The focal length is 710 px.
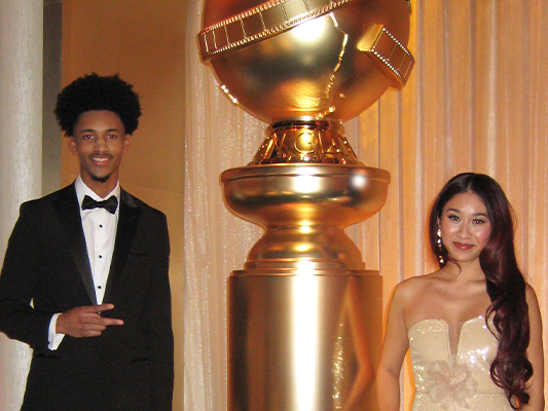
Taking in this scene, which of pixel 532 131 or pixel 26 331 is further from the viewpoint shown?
pixel 532 131

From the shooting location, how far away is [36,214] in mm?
2201

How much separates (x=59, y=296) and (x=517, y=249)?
1.66 metres

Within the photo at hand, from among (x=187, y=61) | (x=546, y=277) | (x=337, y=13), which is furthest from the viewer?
(x=187, y=61)

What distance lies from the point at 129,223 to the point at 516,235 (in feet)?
4.77

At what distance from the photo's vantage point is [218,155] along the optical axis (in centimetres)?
308

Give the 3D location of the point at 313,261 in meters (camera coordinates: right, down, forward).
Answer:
(0.12, 0.17, 2.18)

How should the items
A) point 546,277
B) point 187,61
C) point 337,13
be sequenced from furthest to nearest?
point 187,61 → point 546,277 → point 337,13

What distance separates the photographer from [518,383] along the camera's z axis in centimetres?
212

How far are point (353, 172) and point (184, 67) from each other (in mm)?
1402

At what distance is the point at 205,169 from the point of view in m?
3.09

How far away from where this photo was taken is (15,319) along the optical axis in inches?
82.2

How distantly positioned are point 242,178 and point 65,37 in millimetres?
1484

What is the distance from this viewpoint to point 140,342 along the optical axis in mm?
2228

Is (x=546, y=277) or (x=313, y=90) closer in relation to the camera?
(x=313, y=90)

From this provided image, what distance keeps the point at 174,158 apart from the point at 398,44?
1.39 m

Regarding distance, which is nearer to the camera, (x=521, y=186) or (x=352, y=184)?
(x=352, y=184)

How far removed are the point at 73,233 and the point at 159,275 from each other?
0.31 metres

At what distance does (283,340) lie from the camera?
2.13m

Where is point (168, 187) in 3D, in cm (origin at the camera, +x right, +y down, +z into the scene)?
(-48, -8, 322)

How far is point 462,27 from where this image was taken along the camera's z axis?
9.19ft

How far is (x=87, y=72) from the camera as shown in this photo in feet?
10.6

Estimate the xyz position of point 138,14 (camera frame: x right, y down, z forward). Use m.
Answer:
(-0.62, -0.88, 3.23)
